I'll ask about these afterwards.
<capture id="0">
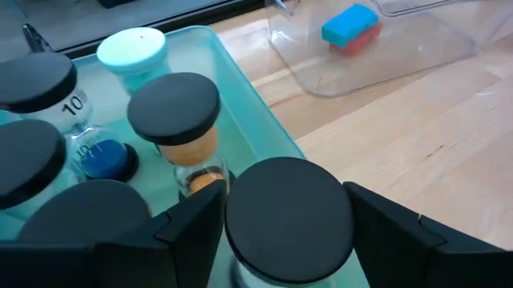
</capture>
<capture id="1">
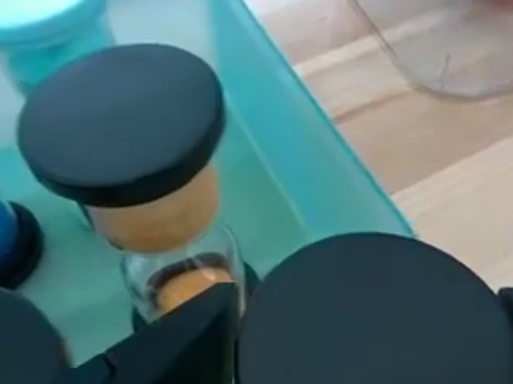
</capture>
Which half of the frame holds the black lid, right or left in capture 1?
left
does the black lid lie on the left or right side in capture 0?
left
